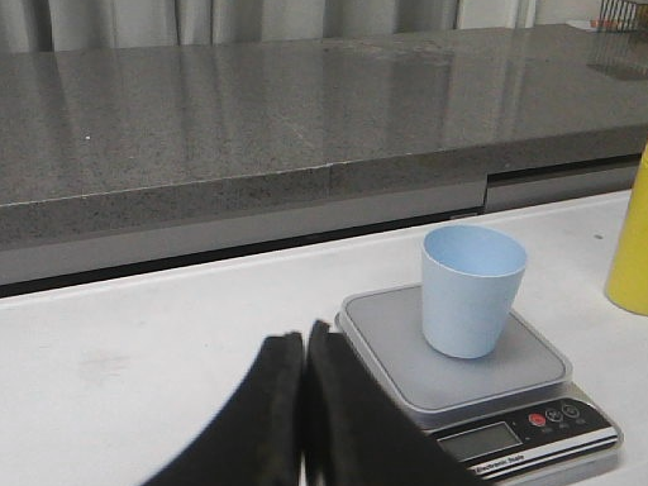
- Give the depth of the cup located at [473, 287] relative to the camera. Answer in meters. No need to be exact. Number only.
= 0.43
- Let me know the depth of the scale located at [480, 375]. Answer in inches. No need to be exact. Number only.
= 18
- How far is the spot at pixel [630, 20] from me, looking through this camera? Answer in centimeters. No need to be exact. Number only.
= 135
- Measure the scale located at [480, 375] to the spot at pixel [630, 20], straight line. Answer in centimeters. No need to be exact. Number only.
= 119
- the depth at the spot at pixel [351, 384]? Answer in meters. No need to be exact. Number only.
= 0.10
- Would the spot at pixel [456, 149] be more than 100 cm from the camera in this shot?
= no
